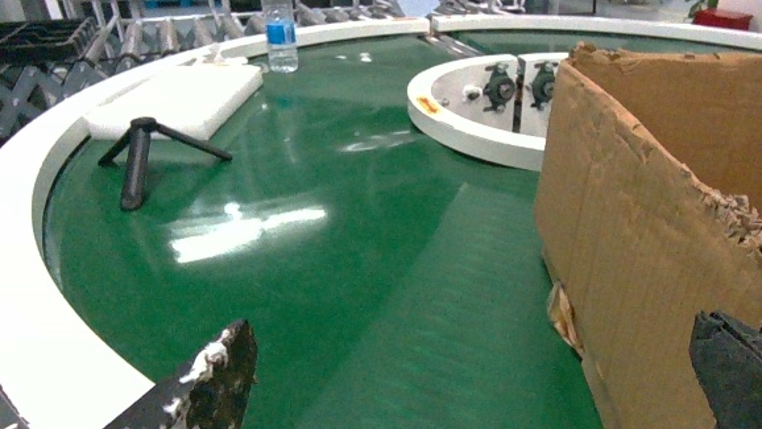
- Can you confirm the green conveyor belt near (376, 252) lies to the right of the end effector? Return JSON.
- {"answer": false}
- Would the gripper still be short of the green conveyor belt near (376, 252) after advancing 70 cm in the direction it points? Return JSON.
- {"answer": false}
